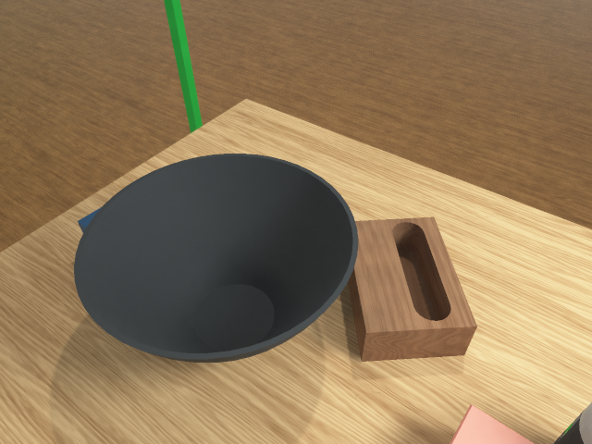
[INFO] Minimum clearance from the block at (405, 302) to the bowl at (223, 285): 3.4cm
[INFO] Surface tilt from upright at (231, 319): 90°
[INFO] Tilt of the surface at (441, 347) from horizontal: 90°
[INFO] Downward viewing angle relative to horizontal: 44°
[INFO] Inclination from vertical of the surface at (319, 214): 28°
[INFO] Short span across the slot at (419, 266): 2.9cm
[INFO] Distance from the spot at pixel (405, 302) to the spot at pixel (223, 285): 16.8cm
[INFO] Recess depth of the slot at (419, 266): 3.7cm
